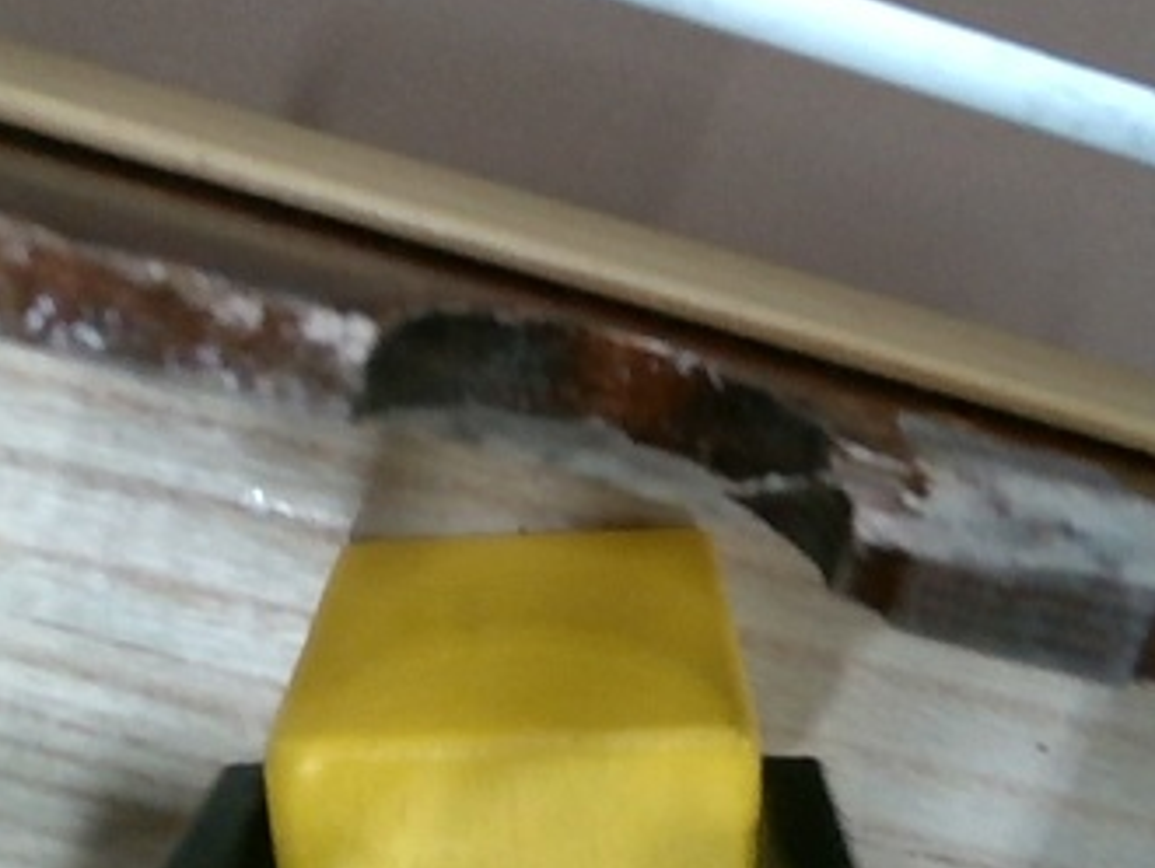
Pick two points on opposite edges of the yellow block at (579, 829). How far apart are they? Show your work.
Physical size ≈ 4.9 cm
Edge pixels: (274, 845), (760, 820)
Apparent size = sqrt((760 - 274)^2 + (845 - 820)^2) = 487 px
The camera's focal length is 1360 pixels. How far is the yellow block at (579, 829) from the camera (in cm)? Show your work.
Depth = focal length * physical size / apparent size = 1360 * 4.9 / 487 = 13.7 cm
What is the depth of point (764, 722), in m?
0.185
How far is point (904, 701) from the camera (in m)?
0.184
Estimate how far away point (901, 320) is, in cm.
14.6
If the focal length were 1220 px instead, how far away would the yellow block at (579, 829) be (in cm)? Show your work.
Depth = focal length * physical size / apparent size = 1220 * 4.9 / 487 = 12.3 cm
